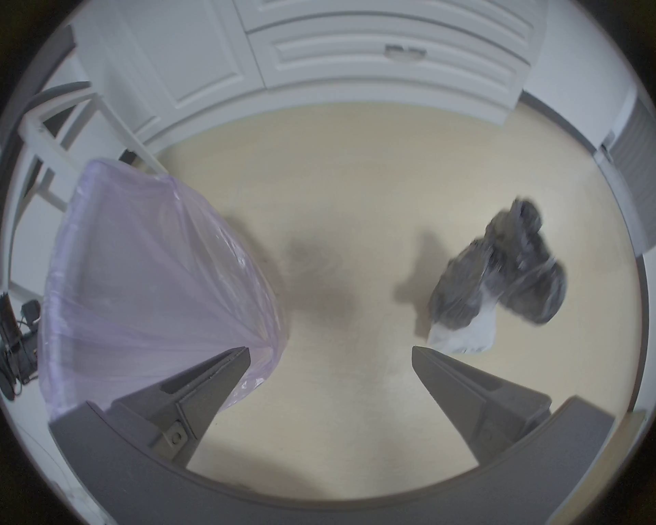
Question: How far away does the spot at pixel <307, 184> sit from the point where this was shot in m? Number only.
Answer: 0.327

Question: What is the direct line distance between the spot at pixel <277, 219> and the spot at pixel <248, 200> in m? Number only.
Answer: 0.091

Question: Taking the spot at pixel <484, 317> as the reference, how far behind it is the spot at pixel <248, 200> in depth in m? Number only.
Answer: 0.195

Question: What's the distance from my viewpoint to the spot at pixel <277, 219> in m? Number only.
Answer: 0.309

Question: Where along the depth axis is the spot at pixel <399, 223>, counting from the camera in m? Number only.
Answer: 0.278

